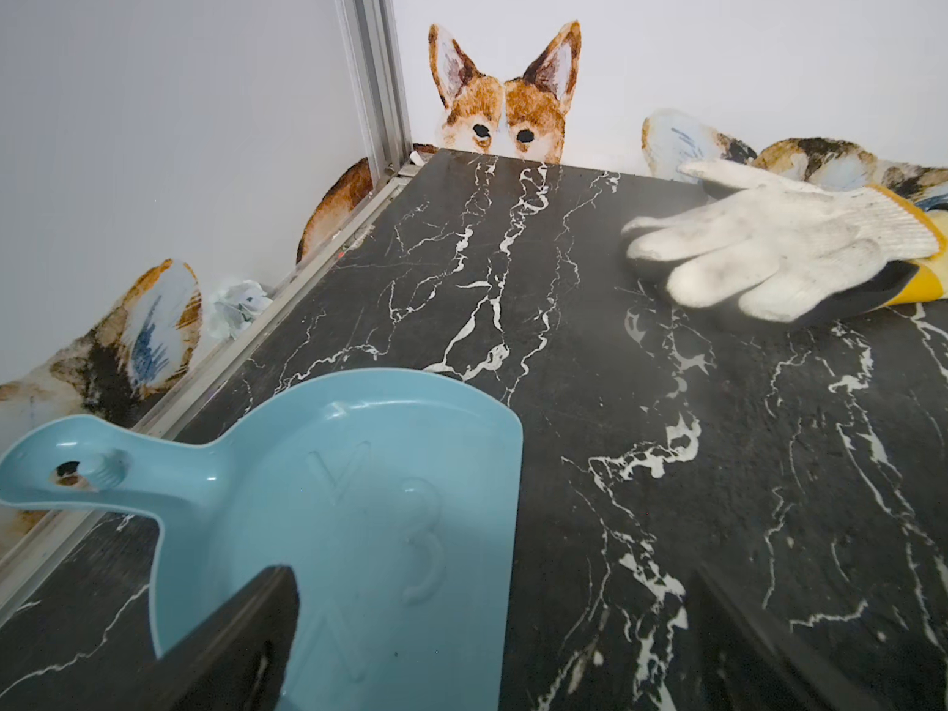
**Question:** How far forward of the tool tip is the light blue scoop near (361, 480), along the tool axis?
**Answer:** around 8.4cm

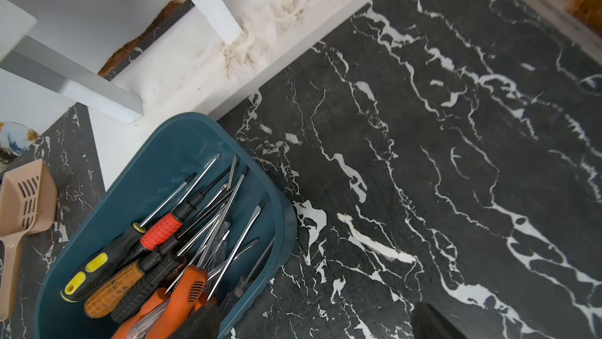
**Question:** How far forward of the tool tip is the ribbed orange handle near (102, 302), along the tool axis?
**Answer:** around 8.4cm

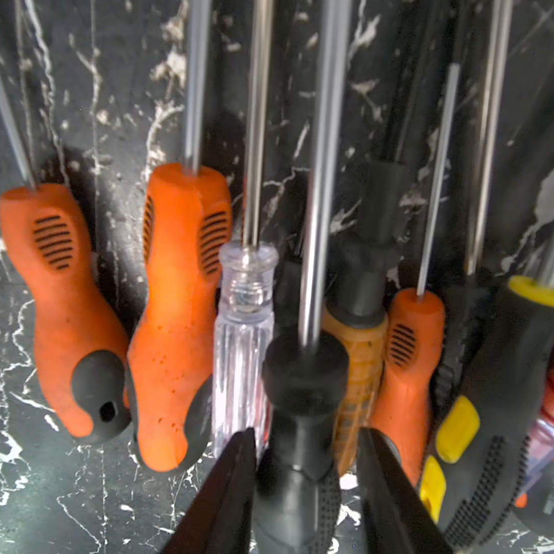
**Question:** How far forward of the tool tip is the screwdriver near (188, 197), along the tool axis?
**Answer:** around 1.4cm

